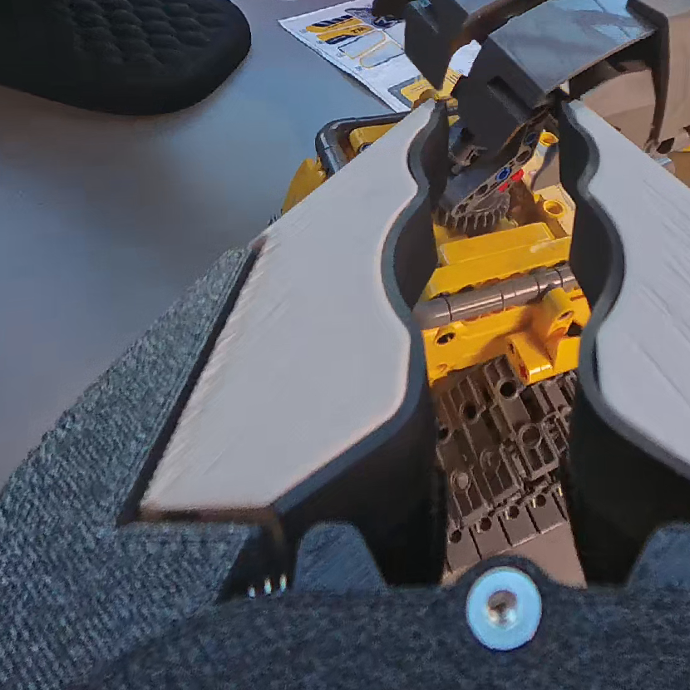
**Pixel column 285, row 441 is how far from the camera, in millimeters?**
~76 millimeters

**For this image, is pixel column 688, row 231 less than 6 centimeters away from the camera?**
No

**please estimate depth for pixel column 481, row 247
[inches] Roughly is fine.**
~7 inches

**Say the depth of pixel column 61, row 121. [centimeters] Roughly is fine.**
~38 centimeters

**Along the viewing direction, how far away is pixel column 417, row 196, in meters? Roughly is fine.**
~0.10 meters

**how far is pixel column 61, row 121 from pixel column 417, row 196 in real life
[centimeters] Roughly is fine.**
~33 centimeters

